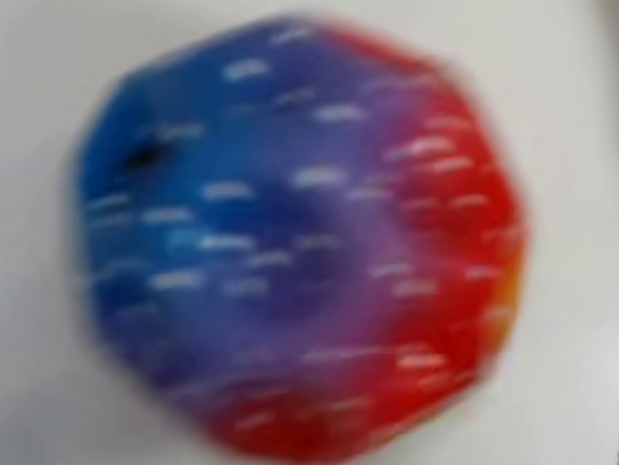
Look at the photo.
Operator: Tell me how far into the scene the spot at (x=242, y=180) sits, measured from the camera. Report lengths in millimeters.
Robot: That's 137mm.
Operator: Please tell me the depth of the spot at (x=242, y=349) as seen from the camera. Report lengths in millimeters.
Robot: Somewhere near 137mm.
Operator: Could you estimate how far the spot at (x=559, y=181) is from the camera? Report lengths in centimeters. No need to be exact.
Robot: 15cm or so.
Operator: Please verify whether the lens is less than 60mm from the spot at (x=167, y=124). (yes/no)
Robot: no
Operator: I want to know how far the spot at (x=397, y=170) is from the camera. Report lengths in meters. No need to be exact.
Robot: The spot at (x=397, y=170) sits about 0.14m away.
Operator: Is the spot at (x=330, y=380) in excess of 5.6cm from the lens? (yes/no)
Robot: yes
